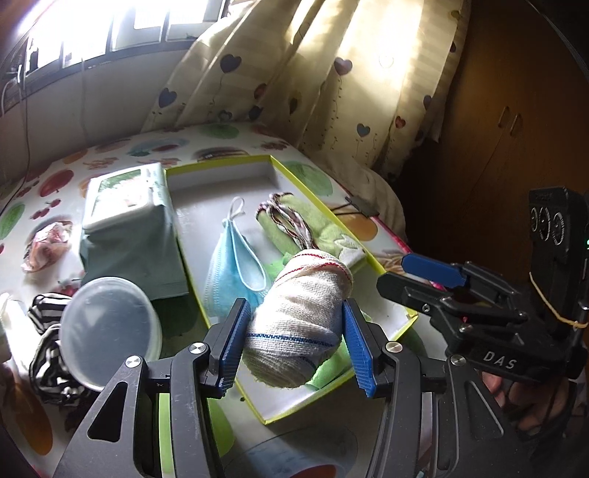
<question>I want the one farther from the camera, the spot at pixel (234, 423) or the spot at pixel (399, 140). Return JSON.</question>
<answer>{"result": "spot at pixel (399, 140)"}</answer>
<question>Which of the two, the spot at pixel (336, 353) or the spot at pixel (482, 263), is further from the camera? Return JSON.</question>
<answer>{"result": "spot at pixel (482, 263)"}</answer>
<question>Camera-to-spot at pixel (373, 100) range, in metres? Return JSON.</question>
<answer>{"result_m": 0.589}</answer>
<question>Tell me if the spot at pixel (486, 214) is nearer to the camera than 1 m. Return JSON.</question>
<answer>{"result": true}</answer>
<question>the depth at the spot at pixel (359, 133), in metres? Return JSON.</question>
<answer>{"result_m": 0.681}</answer>
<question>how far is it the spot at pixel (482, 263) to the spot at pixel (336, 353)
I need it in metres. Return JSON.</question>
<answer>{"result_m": 0.884}</answer>
